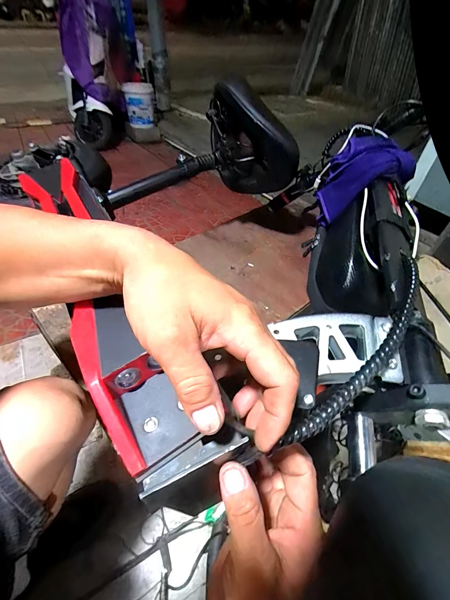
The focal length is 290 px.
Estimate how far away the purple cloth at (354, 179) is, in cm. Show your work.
Edges: (317, 203), (411, 154)
Real size ≈ 18.4 cm
Size in the image = sqrt((411 - 317)^2 + (203 - 154)^2) = 106 px
Distance from the camera = focal length * real size / size in the image = 290 * 18.4 / 106 = 50.3 cm
